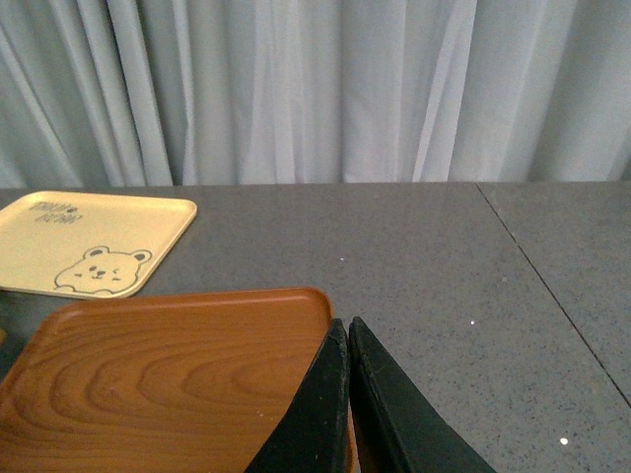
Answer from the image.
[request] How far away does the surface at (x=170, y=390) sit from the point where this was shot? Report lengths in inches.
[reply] 13.7 inches
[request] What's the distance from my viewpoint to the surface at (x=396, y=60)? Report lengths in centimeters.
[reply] 54.0 centimeters
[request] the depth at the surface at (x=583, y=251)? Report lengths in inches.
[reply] 20.4 inches
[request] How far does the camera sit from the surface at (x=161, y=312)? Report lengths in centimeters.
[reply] 42.9 centimeters
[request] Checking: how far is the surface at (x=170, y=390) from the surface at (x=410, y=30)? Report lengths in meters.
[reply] 0.525 meters
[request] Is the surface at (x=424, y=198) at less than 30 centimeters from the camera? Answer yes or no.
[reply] No
